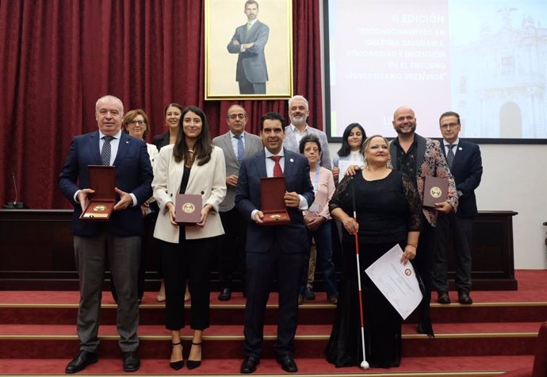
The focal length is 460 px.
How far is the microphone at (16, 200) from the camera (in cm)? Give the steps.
Opposite edges: (11, 172), (25, 208)
Real span parallel to the image plane ≈ 38.7 cm
Span in pixels = sqrt((25 - 11)^2 + (208 - 172)^2) = 39 px
Depth = focal length * real span / span in pixels = 460 * 38.7 / 39 = 456.5 cm
